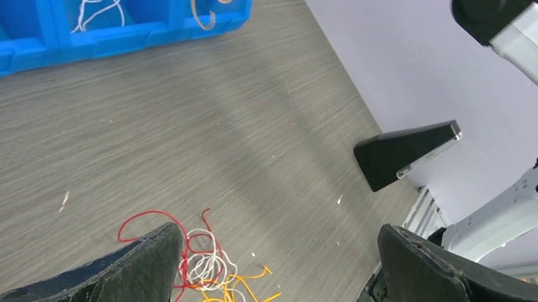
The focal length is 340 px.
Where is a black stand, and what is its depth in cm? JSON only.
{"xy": [391, 153], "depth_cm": 68.5}
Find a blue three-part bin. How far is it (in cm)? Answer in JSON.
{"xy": [19, 50], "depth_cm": 31.8}
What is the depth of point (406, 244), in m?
0.116
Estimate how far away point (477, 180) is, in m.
0.820
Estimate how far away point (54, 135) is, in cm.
36.4
